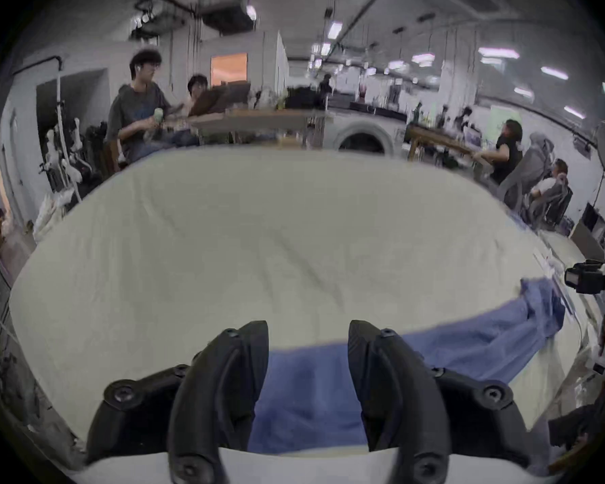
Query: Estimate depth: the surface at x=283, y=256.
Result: 29.9 cm
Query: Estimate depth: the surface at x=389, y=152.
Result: 120.8 cm
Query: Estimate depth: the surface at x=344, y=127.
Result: 109.4 cm
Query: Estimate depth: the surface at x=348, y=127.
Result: 109.6 cm
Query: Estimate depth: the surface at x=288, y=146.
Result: 150.6 cm
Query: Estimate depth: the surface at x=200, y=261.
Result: 27.8 cm
